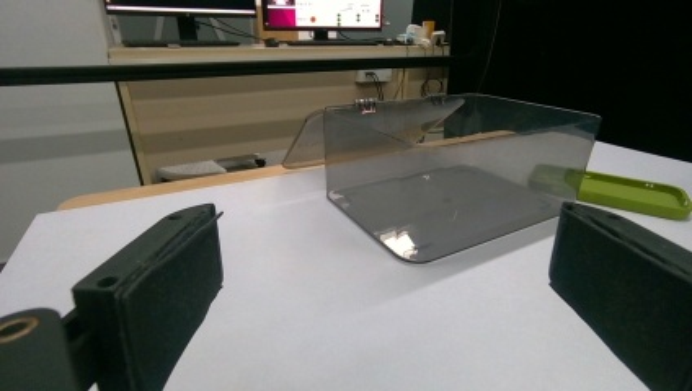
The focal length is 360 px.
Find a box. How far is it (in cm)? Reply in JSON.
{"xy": [456, 175], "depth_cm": 26.2}
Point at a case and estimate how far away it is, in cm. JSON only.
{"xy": [634, 194], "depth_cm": 40.7}
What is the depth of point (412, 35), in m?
1.914
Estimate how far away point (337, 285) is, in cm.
25.8
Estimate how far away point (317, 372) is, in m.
0.191
